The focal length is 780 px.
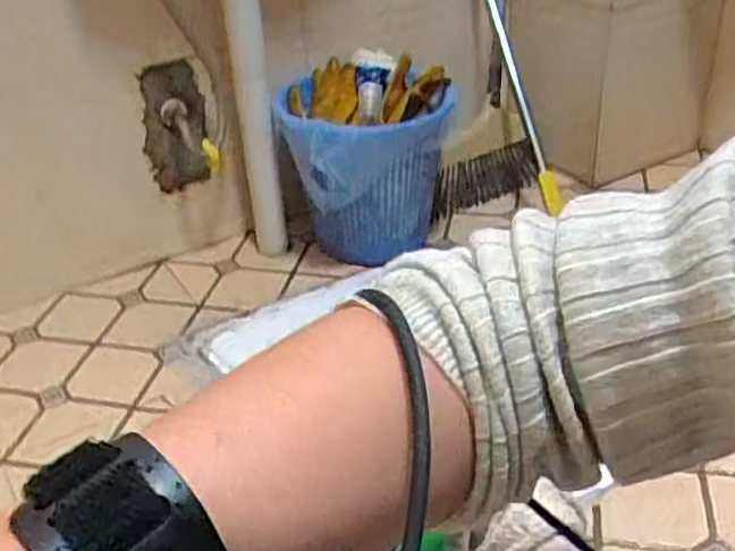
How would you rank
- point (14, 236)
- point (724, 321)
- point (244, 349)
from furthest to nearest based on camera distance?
1. point (14, 236)
2. point (244, 349)
3. point (724, 321)

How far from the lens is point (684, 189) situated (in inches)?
9.15

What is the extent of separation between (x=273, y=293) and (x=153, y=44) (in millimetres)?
412

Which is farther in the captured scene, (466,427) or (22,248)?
(22,248)

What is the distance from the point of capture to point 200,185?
3.739 feet

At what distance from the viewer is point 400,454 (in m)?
0.223

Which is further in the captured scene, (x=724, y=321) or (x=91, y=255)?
(x=91, y=255)

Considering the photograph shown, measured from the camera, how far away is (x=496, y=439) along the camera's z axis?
239 mm

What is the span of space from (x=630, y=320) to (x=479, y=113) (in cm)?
100.5

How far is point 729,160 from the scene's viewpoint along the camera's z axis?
0.751ft

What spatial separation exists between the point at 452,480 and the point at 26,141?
3.266 ft

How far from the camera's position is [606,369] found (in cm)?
23.1

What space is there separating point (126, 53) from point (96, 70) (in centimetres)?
5.6

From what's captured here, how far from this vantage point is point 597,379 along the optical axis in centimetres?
23.3

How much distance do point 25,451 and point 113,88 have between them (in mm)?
493

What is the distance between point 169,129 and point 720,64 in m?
0.896

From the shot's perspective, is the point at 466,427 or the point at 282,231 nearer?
the point at 466,427

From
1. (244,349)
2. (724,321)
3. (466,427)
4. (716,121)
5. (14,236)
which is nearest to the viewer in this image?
(724,321)

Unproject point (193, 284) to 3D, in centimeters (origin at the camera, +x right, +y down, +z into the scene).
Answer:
(-25.1, 1.2, 112.3)

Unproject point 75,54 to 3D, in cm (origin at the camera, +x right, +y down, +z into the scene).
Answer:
(-38.4, -29.0, 102.6)

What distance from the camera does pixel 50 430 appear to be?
855 millimetres

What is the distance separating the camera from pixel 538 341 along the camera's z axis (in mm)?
236

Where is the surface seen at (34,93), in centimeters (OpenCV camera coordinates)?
(-44.6, -24.4, 104.4)
